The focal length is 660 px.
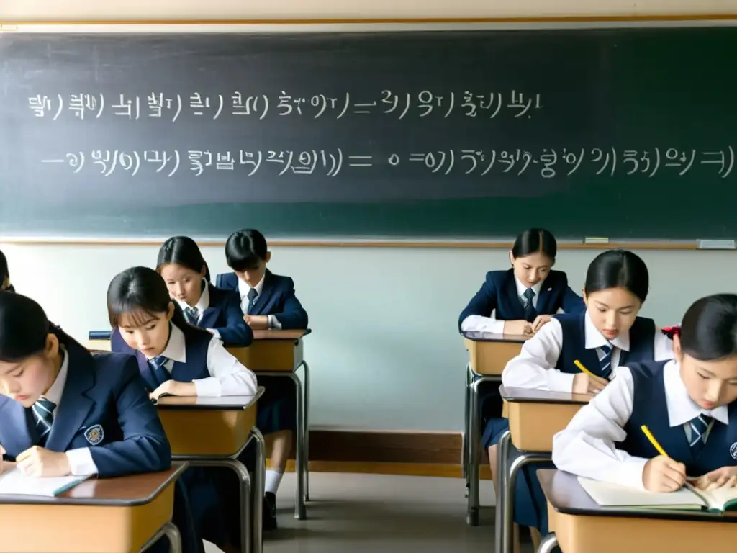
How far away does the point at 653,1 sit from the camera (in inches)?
133

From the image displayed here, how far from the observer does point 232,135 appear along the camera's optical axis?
3617 mm

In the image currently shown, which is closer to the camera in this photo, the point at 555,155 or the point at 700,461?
the point at 700,461

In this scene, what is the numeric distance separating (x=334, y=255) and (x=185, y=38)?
1.43 metres

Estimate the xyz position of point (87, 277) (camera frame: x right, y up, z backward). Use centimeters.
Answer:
(-160, -1, -374)

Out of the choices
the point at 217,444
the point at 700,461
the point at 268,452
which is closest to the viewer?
the point at 700,461

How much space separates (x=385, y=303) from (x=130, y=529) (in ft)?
8.13

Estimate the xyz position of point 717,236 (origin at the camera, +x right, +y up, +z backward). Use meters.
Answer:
(1.82, 0.21, -3.43)

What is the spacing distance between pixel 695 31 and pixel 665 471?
9.37 ft

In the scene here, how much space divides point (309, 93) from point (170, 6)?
35.3 inches

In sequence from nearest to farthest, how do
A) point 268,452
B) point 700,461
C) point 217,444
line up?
point 700,461, point 217,444, point 268,452

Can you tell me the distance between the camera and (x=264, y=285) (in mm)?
3396

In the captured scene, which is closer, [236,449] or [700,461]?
[700,461]

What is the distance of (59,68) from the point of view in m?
3.64

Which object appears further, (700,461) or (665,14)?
(665,14)

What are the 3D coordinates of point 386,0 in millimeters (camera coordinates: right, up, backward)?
(97, 1462, -3486)

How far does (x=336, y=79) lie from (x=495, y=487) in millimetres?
2234

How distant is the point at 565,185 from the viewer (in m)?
3.49

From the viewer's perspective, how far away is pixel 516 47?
346 cm

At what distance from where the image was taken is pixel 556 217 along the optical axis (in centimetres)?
350

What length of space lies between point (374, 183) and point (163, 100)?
126cm

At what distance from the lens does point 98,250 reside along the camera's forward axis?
371cm

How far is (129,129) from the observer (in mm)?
3654
